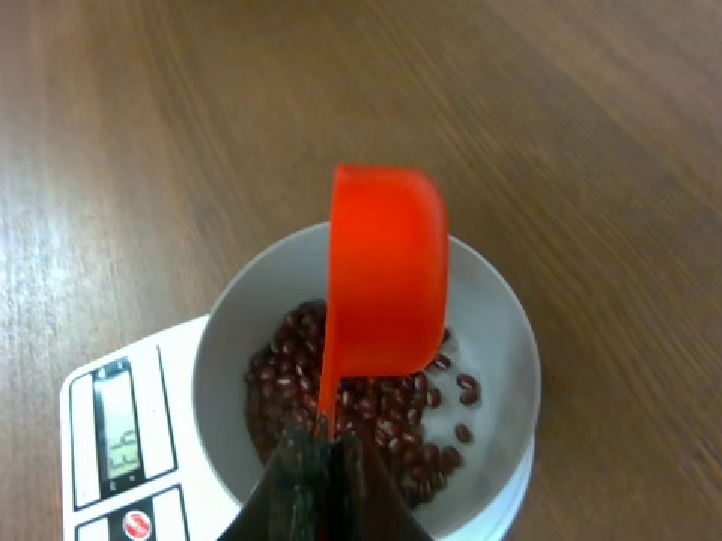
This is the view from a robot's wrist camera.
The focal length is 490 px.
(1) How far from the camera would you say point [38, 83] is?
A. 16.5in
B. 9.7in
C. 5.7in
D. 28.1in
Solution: A. 16.5in
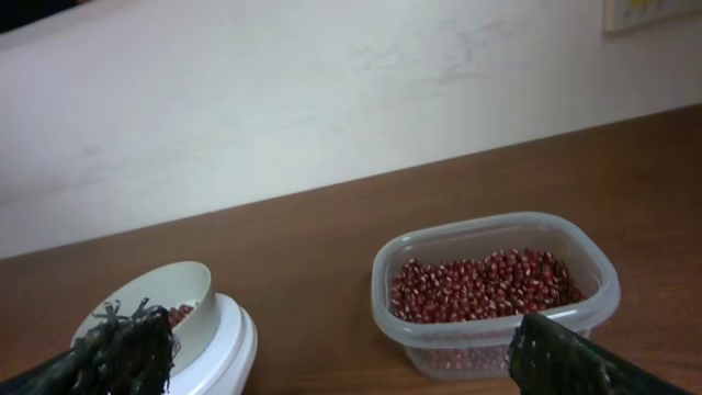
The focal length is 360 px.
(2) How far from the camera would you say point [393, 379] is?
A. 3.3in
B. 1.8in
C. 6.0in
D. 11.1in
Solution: D. 11.1in
